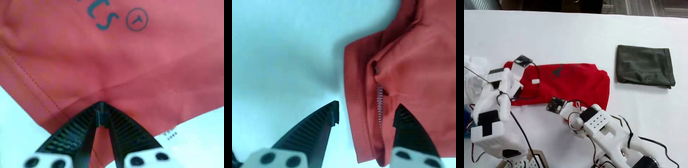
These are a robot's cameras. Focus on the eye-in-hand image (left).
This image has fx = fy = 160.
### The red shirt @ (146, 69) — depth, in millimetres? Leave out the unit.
115

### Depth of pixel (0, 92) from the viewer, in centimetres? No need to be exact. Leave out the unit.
11

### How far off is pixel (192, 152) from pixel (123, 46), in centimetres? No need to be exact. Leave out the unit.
11

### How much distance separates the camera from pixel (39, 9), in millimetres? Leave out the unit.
100

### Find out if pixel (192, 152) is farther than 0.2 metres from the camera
no

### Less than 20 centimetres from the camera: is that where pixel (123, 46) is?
yes

